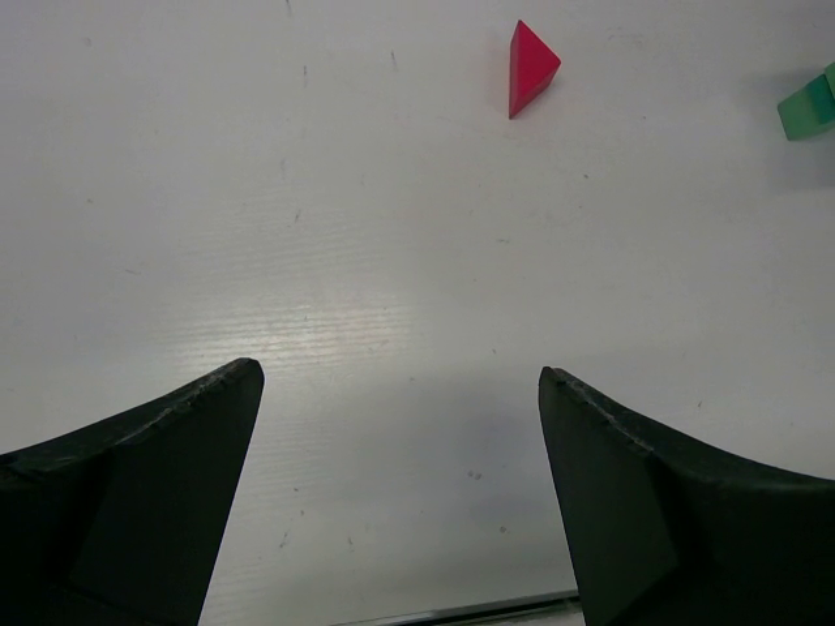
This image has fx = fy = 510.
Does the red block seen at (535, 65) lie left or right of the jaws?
right
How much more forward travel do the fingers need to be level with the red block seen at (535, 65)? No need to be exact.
27 centimetres
